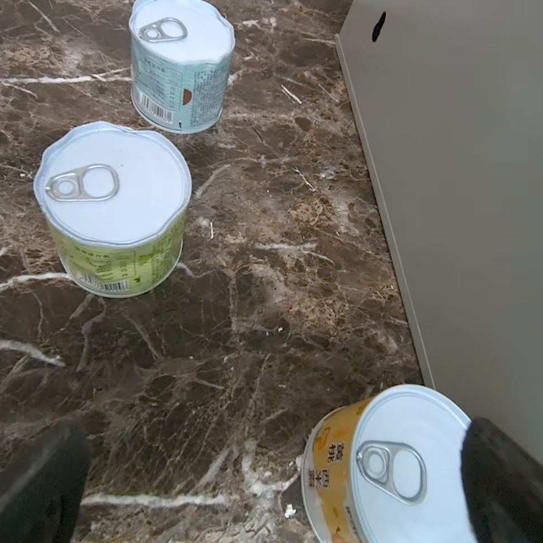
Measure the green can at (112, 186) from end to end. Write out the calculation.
Actual span ~ 8.9 cm
Opposite edges: (95, 293), (122, 127)
Span in pixels = sqrt((122 - 95)**2 + (293 - 127)**2) = 168 px
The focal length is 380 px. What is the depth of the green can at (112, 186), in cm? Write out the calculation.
Depth = focal length * actual span / span in pixels = 380 * 8.9 / 168 = 20.1 cm
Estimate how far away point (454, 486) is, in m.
0.17
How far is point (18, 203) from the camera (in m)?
0.24
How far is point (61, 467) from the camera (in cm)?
8.5
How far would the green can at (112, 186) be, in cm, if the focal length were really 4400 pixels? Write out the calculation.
Depth = focal length * actual span / span in pixels = 4400 * 8.9 / 168 = 233.1 cm
